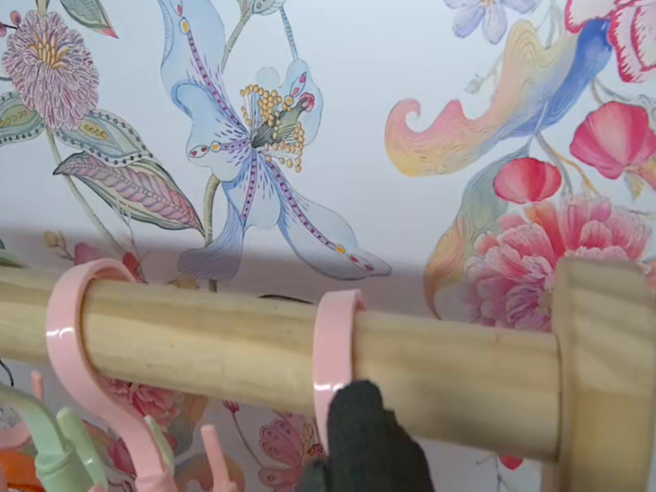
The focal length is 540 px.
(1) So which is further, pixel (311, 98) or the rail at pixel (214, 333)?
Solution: Pixel (311, 98).
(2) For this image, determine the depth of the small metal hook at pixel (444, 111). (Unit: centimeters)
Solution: Can't see any small metal hook.
